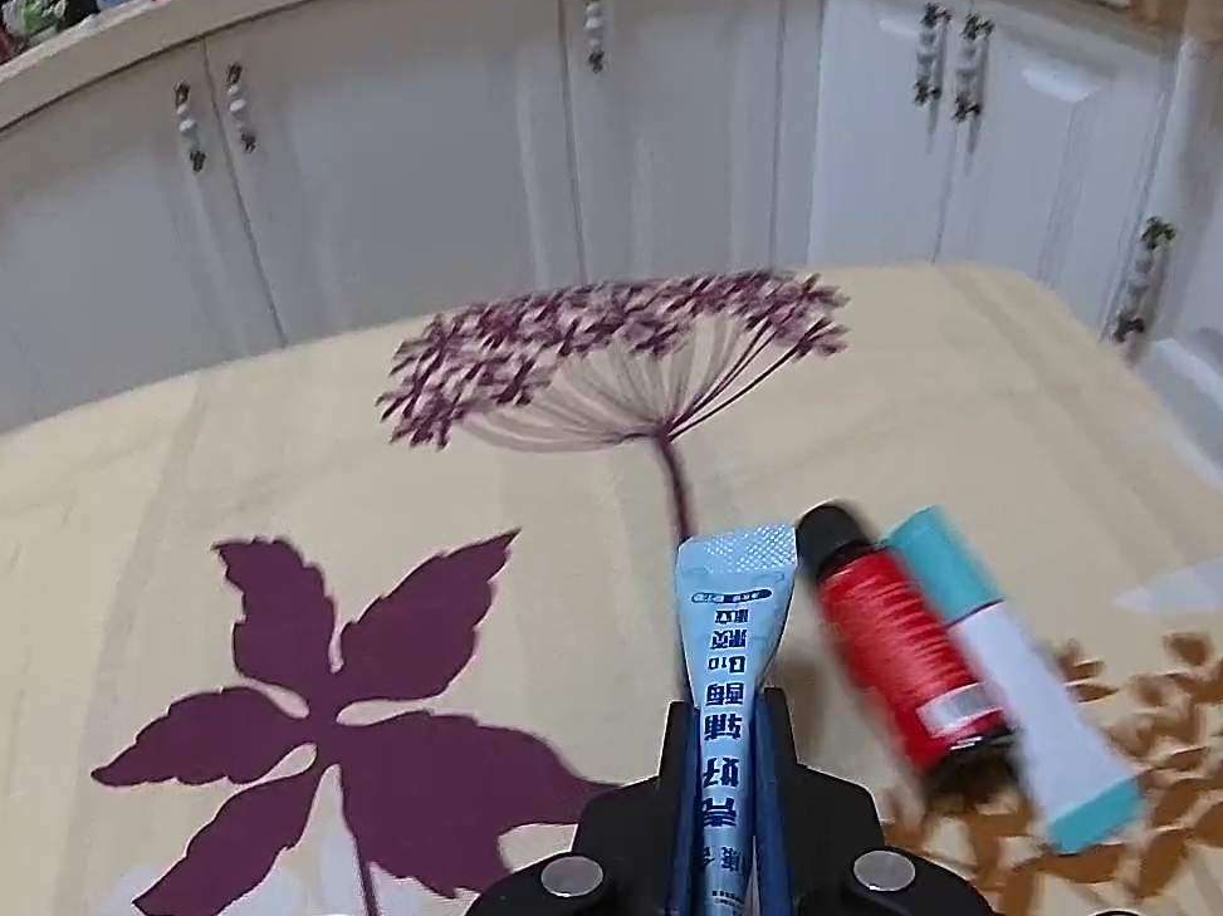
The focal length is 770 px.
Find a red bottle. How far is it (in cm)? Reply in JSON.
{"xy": [899, 651], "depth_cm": 15.2}
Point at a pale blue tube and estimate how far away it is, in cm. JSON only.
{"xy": [730, 582], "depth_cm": 14.4}
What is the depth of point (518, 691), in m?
0.169
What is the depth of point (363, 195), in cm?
83.4
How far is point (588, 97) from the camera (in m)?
0.861
